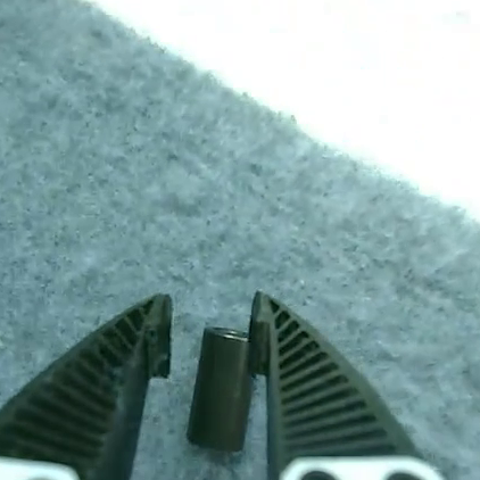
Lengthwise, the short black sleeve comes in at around 4 cm.
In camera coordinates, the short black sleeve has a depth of 15 cm.
